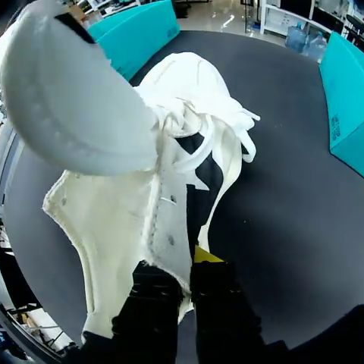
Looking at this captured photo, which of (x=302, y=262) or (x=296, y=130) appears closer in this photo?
(x=302, y=262)

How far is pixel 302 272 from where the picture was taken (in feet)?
0.482

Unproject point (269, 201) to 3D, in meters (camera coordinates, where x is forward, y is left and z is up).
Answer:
(0.184, -0.114, -0.025)

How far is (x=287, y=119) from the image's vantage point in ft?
0.671

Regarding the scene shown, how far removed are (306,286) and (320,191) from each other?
142mm

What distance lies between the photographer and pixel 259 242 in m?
0.174

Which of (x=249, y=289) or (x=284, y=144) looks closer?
(x=249, y=289)

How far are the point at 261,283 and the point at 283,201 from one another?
0.115m

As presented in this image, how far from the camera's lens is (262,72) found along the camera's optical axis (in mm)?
238

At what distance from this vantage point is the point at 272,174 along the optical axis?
0.192m

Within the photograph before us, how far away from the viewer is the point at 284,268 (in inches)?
6.15

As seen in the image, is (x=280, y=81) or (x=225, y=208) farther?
(x=280, y=81)

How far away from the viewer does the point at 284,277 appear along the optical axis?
6.01 inches

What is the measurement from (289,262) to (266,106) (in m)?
0.242

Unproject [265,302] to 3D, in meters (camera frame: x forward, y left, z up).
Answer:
(0.149, -0.114, -0.165)

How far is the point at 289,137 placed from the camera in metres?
0.197

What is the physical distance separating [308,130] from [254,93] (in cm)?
11.5
